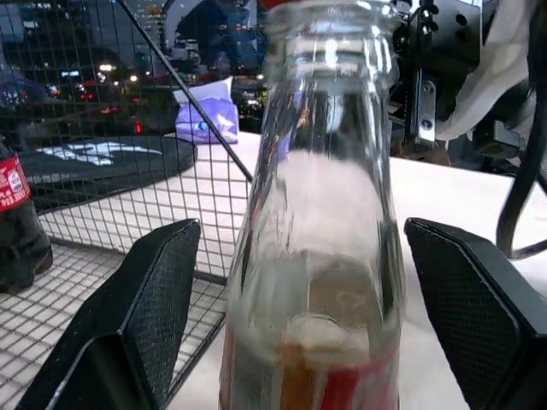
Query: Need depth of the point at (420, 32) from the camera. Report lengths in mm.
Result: Maybe 149 mm.
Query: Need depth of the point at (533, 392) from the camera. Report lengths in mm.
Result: Maybe 56 mm.
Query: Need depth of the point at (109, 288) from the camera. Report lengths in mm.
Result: Maybe 65 mm.
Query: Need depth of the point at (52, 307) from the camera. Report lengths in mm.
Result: Maybe 242 mm.
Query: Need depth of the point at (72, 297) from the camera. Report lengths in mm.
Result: Maybe 252 mm.
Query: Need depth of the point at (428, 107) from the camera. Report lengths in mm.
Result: Maybe 141 mm.
